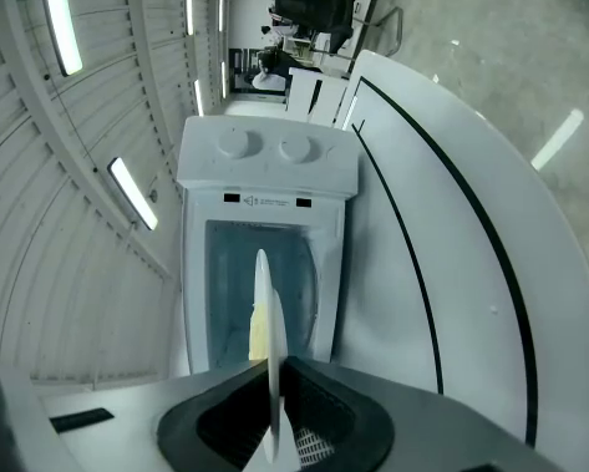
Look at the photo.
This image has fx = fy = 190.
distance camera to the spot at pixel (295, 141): 0.224 m.
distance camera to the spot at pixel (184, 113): 3.065 m.
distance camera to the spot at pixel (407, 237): 0.180 m.
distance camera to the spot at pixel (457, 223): 0.124 m.
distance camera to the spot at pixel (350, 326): 0.262 m.
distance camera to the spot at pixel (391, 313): 0.185 m.
